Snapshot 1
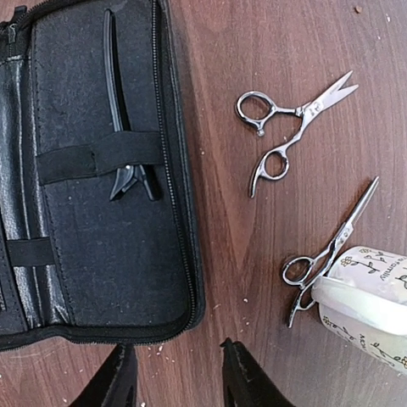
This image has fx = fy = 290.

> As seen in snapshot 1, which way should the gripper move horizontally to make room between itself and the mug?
left
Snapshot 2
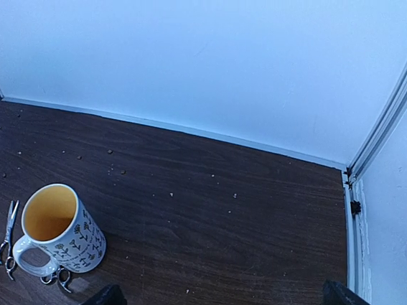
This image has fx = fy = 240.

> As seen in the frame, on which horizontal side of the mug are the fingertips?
right
